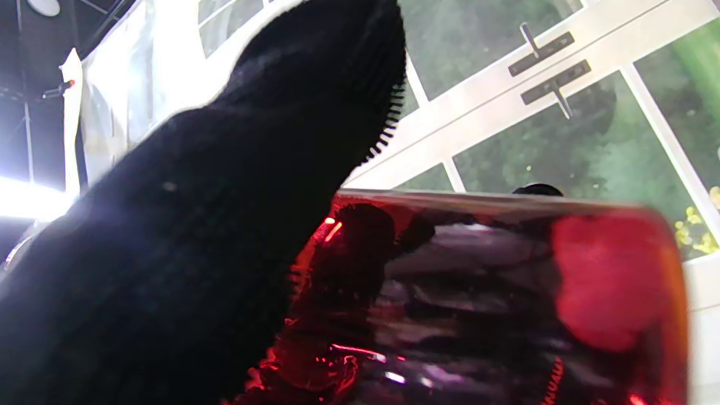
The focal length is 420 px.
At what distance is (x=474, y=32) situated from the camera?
57.4 cm

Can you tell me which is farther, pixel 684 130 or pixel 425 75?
pixel 425 75

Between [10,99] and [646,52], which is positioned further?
[10,99]

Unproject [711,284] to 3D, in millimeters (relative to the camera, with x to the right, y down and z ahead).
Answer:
(331, 79, 413)

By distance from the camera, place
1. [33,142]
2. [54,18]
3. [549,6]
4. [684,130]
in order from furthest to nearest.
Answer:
[54,18] > [33,142] > [549,6] > [684,130]

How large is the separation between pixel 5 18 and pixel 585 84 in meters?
3.175

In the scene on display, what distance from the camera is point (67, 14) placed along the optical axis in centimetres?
279.9

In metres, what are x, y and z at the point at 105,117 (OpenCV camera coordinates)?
(-0.606, -0.201, 0.963)

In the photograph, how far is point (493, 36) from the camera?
559 mm

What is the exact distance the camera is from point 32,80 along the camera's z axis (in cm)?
232.4

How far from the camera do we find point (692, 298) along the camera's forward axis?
0.418 meters

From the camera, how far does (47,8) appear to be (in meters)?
2.688

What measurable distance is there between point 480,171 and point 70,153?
1024 mm

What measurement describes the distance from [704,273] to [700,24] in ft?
0.814

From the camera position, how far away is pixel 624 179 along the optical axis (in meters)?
0.465

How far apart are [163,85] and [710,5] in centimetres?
87.7

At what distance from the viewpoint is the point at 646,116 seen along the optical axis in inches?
18.24
